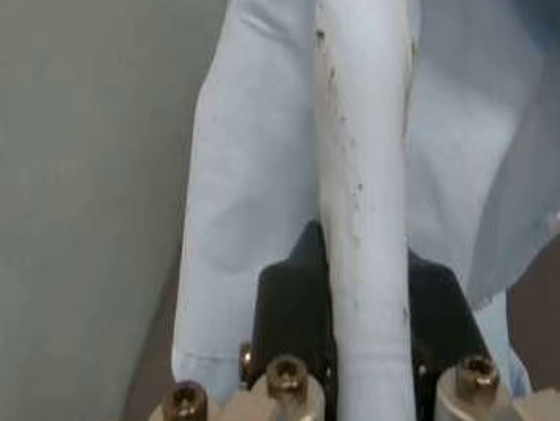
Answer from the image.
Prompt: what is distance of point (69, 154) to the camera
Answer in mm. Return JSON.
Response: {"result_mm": 528}

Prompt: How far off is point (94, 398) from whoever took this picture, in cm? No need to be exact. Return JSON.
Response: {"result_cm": 55}

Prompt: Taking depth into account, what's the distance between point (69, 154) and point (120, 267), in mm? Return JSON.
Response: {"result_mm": 117}

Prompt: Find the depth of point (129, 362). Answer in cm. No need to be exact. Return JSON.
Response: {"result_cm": 60}

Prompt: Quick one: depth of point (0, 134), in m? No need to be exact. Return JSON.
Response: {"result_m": 0.45}

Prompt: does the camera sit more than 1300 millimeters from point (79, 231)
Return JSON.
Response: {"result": false}

